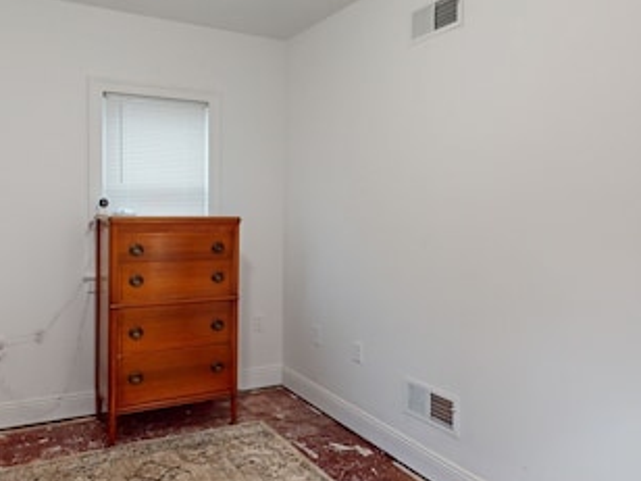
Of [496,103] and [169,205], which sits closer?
[496,103]

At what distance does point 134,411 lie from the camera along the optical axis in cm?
257

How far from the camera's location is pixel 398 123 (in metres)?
2.64

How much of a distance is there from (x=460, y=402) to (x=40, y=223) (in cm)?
223

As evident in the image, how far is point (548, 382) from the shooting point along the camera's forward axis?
2.08 meters

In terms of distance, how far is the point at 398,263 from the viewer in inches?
105

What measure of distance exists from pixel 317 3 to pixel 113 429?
245 centimetres

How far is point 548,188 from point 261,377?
2.19 metres

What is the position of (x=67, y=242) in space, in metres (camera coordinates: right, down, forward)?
(-1.41, 0.01, 2.74)

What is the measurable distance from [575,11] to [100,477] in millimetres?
2565

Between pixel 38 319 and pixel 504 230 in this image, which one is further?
pixel 38 319

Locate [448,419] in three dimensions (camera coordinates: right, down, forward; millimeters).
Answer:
(509, 751, 2438)

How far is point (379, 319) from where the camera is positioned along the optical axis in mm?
2790

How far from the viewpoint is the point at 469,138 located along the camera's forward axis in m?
2.30

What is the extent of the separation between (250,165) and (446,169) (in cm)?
139

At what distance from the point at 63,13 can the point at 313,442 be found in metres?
2.64

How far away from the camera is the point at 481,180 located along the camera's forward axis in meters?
2.26

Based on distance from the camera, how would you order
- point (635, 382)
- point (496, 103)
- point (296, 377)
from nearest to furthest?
point (635, 382) < point (496, 103) < point (296, 377)

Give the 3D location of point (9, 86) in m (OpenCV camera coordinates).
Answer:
(-1.65, -0.82, 2.51)

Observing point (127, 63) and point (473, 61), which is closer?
point (473, 61)

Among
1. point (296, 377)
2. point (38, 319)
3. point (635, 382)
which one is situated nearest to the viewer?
point (635, 382)

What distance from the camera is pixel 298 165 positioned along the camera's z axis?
11.1 feet

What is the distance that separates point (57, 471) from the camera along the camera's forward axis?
2236 mm
